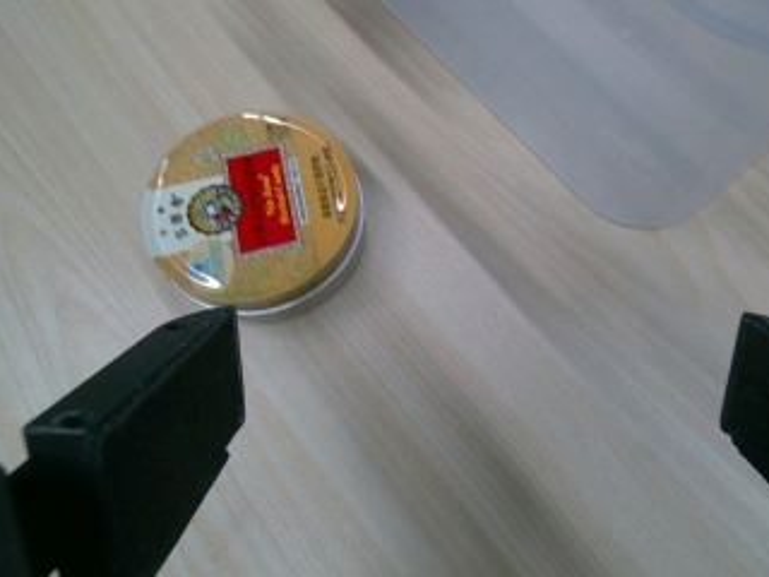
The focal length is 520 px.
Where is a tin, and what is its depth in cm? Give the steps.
Position in the image: (253, 212)
Edges: (142, 213), (361, 213)
Size in pixels = 361 - 142 = 219 px
Physical size ≈ 7.0 cm
Depth = focal length · physical size / size in pixels = 520 · 7.0 / 219 = 16.6 cm
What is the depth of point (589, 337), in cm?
17.6
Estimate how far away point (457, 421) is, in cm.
16.7
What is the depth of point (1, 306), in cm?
18.0
